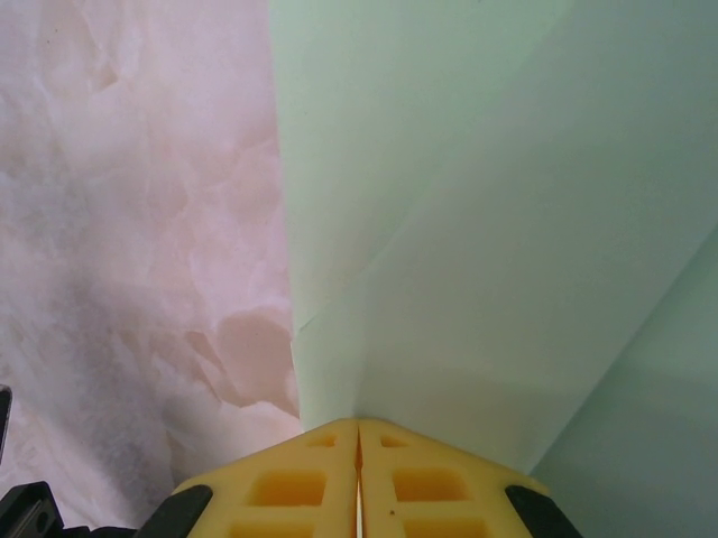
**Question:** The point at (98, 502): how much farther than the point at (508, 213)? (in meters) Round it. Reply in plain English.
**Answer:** Roughly 0.13 meters.

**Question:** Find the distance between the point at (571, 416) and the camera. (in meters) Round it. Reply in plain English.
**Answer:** That's 0.07 meters.

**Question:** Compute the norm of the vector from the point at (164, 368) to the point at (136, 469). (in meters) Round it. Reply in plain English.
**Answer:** Close to 0.06 meters.

